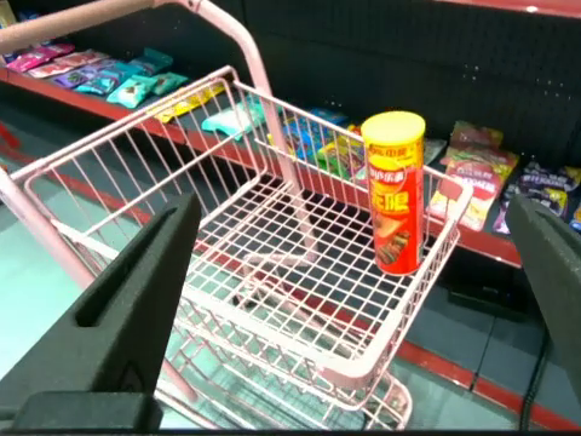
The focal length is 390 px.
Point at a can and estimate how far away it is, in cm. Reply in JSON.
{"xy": [396, 191], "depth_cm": 45.2}
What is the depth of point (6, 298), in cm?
133.7
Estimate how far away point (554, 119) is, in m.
0.832
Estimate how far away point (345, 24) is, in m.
0.930
